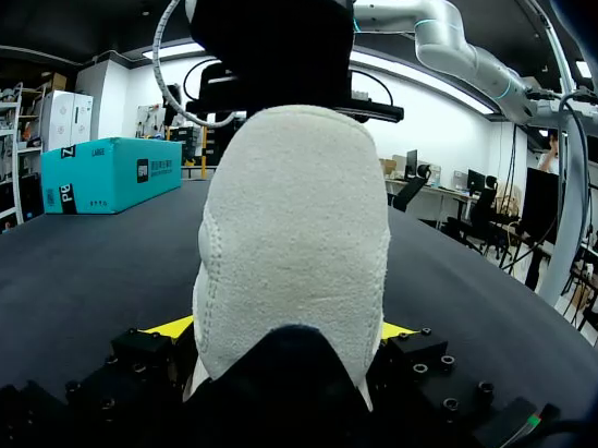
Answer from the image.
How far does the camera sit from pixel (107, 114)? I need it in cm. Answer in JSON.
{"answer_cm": 224}

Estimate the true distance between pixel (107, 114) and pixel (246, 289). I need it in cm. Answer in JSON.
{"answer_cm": 393}

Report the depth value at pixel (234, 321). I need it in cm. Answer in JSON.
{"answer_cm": 6}

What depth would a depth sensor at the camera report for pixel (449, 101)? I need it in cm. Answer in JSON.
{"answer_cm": 317}

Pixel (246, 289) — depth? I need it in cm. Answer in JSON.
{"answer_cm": 6}

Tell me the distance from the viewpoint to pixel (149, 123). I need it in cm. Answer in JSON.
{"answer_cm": 273}

